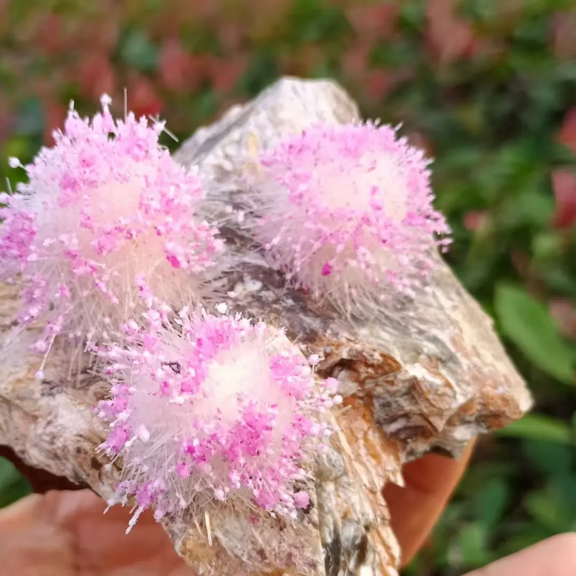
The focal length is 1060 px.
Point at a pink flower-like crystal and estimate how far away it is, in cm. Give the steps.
Location: (101, 228)
Edges: (35, 349), (162, 126)
Apparent span = √((162 − 35)² + (349 − 126)²) = 257 px
Actual span ≈ 3.9 cm
Depth = focal length × actual span / apparent span = 1060 × 3.9 / 257 = 16.1 cm
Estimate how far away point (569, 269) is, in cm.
22.6
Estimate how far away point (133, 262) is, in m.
0.160
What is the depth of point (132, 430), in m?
0.151
